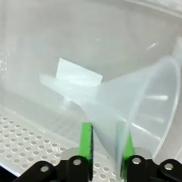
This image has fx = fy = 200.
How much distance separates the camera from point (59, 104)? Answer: About 24.7 centimetres
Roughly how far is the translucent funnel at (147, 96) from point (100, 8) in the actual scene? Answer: About 9.6 centimetres
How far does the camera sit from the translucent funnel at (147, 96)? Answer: About 19.6 centimetres
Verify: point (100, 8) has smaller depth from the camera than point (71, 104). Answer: Yes
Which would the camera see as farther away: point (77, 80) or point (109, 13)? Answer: Point (77, 80)
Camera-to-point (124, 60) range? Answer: About 19.3 centimetres
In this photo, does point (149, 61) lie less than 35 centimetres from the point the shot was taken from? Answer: Yes
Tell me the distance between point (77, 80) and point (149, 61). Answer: About 8.1 centimetres
